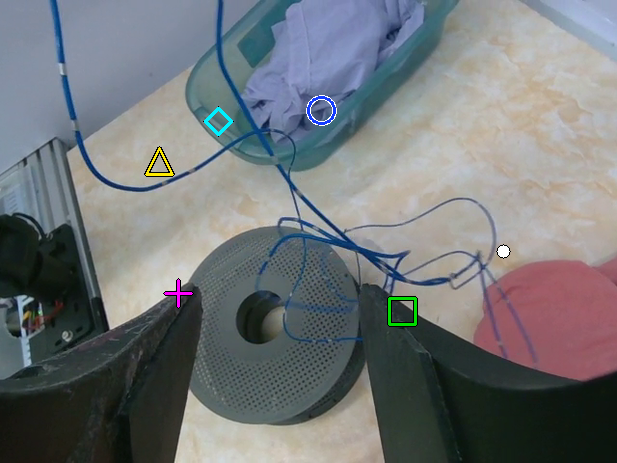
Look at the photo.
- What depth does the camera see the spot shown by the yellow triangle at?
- Roughly 64.9 cm.
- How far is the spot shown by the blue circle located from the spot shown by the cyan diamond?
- Straight line: 13.5 cm.
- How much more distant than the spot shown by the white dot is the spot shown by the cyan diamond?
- I'd say 9.2 cm.
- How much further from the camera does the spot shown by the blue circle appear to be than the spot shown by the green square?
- Close to 43.3 cm.
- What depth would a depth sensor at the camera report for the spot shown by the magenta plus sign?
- Roughly 13.0 cm.
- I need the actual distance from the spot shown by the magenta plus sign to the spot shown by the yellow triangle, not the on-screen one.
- Around 56.9 cm.
